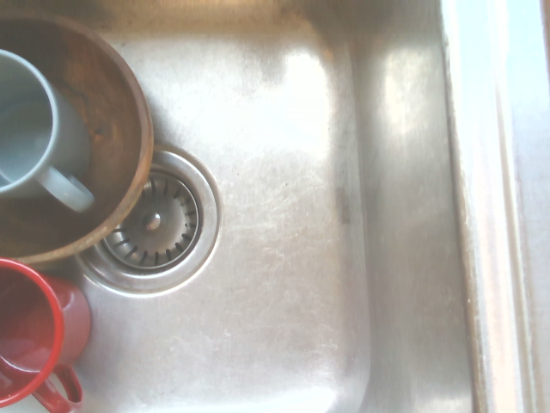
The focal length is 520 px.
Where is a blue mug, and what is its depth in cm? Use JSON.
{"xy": [43, 111], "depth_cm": 38.9}
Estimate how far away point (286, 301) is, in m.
0.405
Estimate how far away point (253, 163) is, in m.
0.408
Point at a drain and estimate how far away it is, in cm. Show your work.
Location: (157, 234)
Opposite edges: (132, 266), (187, 188)
Apparent size = √((187 - 132)² + (266 - 188)²) = 95 px
Actual size ≈ 7.4 cm
Distance from the camera = focal length · actual size / apparent size = 520 · 7.4 / 95 = 40.5 cm
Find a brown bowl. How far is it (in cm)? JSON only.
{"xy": [40, 231], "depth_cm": 38.9}
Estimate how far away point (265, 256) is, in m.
0.405
